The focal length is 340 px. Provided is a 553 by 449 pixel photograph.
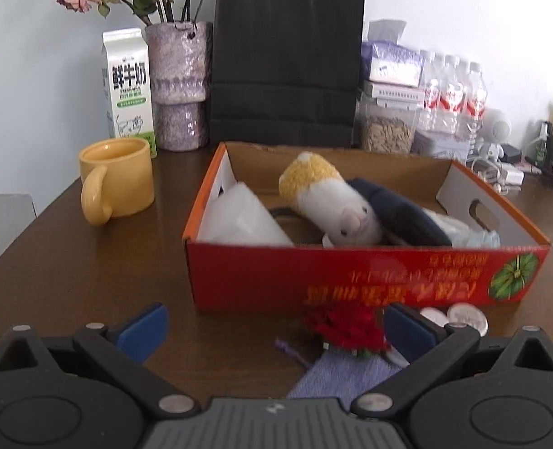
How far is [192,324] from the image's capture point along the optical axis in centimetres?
25.5

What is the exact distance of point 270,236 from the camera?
0.25m

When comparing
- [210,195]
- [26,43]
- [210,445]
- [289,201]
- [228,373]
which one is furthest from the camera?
[26,43]

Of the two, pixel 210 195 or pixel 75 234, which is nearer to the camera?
pixel 210 195

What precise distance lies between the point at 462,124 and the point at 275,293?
61.9cm

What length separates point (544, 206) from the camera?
0.49 m

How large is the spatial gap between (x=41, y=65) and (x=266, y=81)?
0.55 m

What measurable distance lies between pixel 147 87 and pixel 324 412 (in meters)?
0.57

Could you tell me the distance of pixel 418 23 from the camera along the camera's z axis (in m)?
0.57

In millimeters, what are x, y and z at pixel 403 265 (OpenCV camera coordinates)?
(95, 31, 239)

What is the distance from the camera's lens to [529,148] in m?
0.68

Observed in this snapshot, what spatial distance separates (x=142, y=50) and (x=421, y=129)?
0.54m

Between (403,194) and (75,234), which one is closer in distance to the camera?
(75,234)

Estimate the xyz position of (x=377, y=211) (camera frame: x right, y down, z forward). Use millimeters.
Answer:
(88, -11, 287)

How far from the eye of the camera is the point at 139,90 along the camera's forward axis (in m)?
0.50

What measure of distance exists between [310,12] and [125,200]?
416mm

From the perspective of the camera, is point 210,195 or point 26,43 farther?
point 26,43

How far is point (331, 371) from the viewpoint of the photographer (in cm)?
21.1

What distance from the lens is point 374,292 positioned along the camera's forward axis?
253 mm

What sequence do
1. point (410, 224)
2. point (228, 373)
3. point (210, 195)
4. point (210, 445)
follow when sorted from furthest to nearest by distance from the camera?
1. point (210, 195)
2. point (410, 224)
3. point (228, 373)
4. point (210, 445)

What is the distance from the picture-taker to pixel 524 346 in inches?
2.83

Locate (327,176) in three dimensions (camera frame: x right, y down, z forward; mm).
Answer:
(49, -46, 319)

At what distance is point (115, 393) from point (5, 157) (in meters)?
0.99
